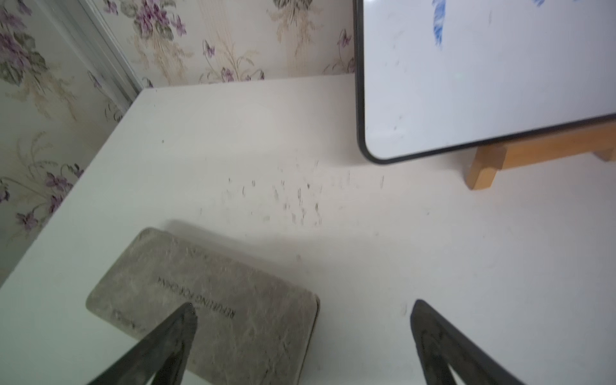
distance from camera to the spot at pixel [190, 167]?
roughly 27.3cm
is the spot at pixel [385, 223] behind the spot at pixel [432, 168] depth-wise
no
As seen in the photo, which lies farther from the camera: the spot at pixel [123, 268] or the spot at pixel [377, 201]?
the spot at pixel [377, 201]
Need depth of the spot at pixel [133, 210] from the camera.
roughly 24.1cm
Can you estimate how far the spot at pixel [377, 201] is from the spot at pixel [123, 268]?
roughly 22.8cm
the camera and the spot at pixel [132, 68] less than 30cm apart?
no
